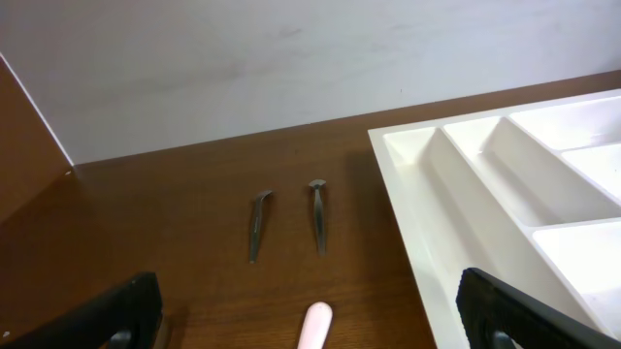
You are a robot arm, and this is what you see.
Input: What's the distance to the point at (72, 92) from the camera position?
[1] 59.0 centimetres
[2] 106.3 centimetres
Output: 1
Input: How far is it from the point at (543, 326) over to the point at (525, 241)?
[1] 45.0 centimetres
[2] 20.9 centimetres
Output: 2
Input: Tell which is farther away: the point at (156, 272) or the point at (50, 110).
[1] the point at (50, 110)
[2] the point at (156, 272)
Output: 1
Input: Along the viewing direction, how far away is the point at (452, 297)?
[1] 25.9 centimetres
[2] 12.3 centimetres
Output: 1
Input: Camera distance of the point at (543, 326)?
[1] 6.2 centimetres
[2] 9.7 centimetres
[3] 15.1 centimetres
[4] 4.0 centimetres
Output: 1
